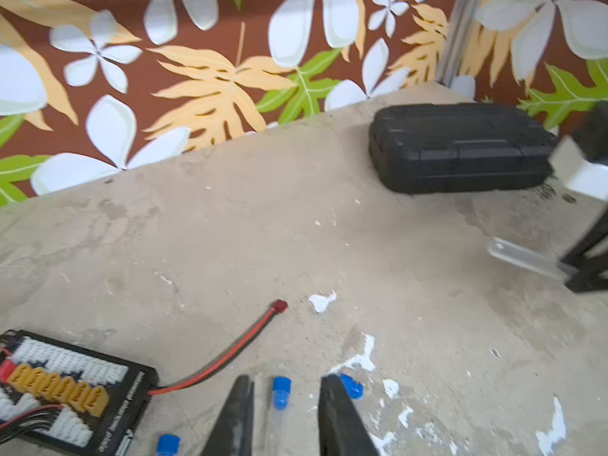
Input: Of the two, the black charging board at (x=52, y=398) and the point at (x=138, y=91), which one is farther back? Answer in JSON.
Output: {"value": "point at (x=138, y=91)"}
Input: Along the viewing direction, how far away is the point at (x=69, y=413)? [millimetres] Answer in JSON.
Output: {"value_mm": 275}
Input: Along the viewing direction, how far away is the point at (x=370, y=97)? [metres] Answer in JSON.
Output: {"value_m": 0.713}
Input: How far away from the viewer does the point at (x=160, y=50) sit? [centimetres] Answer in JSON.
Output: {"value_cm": 45.4}
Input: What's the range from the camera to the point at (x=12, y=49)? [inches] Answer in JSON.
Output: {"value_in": 14.4}
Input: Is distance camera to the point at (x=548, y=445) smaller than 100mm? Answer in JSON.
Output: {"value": false}
